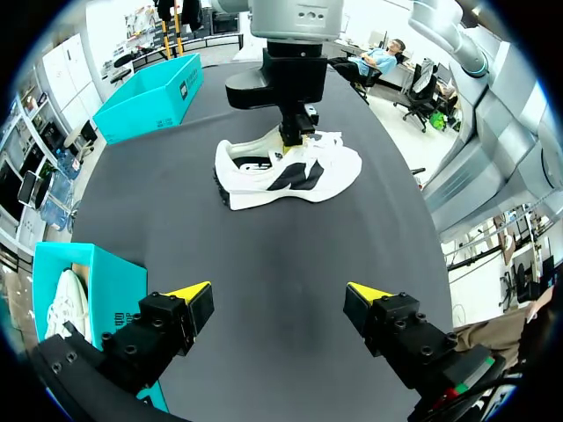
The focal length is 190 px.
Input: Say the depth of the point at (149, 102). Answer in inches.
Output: 13.0 in.
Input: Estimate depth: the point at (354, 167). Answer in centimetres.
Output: 34.3 cm.
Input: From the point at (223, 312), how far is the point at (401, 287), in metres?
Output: 0.331 m.
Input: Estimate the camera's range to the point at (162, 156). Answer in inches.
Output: 14.9 in.
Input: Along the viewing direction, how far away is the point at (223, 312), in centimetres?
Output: 25.4 cm.
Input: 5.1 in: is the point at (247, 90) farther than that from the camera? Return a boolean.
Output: True
